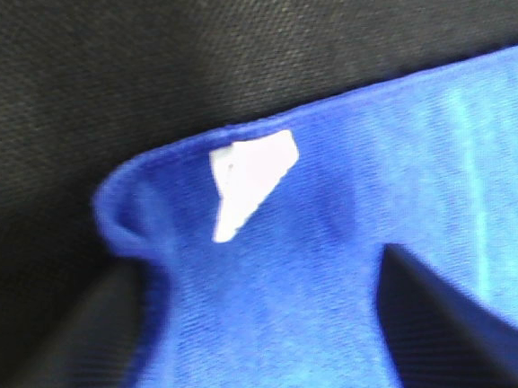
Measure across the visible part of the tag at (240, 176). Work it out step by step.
Physical span: about 2.1 cm
Edges: (211, 152), (266, 198)
Span in the image = sqrt((266 - 211)^2 + (198 - 152)^2) = 72 px
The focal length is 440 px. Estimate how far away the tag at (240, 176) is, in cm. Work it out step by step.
Distance from the camera = focal length * physical span / span in the image = 440 * 2.1 / 72 = 12.8 cm
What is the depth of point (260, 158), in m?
0.13
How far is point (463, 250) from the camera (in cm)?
15.8
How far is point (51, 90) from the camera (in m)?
0.11
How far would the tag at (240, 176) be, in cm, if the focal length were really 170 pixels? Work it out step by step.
Distance from the camera = focal length * physical span / span in the image = 170 * 2.1 / 72 = 5.0 cm
